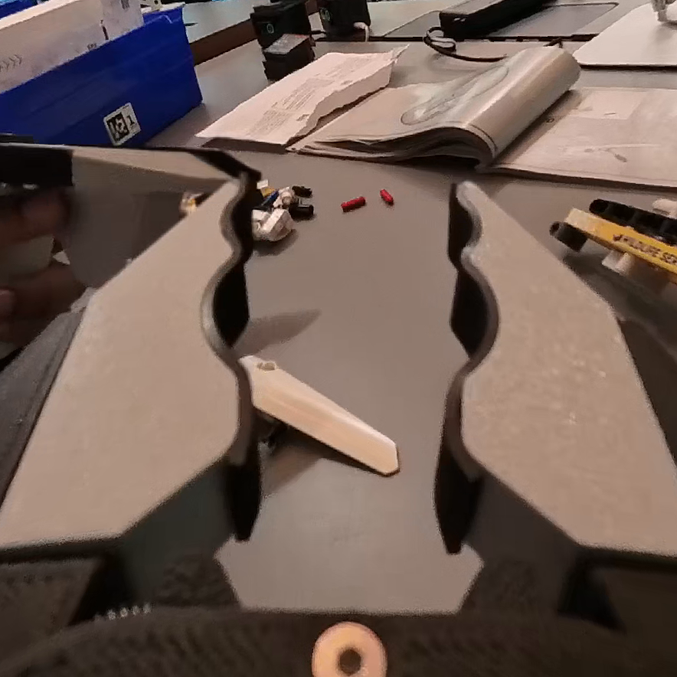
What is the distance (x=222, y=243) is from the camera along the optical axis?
0.106 metres

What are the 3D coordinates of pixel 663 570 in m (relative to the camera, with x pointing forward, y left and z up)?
(0.065, -0.032, -0.022)

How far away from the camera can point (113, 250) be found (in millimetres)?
255

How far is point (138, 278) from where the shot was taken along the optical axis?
9.9 cm

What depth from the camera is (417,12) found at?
0.749 meters

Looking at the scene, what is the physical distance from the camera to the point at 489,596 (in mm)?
62

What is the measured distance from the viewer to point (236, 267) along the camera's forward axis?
104 millimetres

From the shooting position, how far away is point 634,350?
8.7 cm

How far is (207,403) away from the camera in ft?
0.265

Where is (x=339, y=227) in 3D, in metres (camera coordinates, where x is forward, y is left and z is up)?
(0.367, 0.000, 0.072)

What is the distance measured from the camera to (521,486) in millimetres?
71

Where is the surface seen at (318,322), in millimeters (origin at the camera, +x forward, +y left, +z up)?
(301, 10, 12)
